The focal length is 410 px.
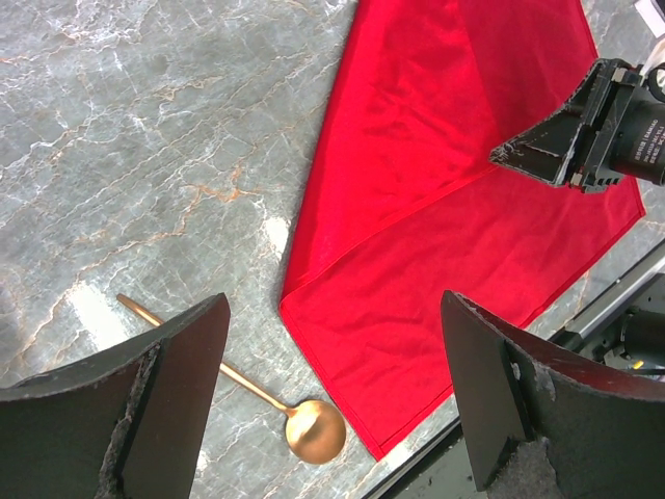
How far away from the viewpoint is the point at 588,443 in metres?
0.062

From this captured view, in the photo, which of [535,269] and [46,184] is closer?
[46,184]

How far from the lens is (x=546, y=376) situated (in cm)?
7.5

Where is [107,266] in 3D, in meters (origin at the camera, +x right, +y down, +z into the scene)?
(-0.161, 0.011, 0.281)

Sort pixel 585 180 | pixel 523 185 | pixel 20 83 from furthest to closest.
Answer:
pixel 523 185 → pixel 585 180 → pixel 20 83

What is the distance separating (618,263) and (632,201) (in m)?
0.082

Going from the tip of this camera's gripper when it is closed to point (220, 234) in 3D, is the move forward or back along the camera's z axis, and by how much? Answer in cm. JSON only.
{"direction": "forward", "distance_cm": 16.2}

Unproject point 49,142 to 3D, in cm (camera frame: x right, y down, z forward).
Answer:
(-18.9, -7.1, 26.4)

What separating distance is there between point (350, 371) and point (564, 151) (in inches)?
10.31

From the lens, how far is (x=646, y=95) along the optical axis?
305 millimetres

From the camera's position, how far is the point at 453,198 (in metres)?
0.398

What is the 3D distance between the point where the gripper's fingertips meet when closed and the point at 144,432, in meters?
0.078

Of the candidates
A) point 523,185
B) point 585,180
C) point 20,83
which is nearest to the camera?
point 20,83

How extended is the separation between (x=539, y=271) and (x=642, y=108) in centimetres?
19.8

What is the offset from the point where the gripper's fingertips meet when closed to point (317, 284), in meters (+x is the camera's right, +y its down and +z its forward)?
(-0.016, 0.009, 0.196)

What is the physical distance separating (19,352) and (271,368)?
0.172m

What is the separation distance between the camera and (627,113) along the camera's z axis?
0.306 meters

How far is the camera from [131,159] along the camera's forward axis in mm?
284

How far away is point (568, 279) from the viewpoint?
47.3 cm

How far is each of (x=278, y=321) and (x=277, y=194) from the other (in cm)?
10.3

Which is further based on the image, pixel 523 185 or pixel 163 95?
pixel 523 185

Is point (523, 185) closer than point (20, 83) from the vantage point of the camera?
No

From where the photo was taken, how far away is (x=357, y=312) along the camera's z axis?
362 millimetres

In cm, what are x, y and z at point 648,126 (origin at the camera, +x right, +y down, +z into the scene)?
(22.9, -9.2, 29.6)

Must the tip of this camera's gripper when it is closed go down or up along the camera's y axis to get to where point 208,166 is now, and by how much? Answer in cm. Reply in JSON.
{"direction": "up", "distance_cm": 8.2}

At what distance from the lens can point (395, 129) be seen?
36.7cm

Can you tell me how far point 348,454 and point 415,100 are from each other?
12.96 inches
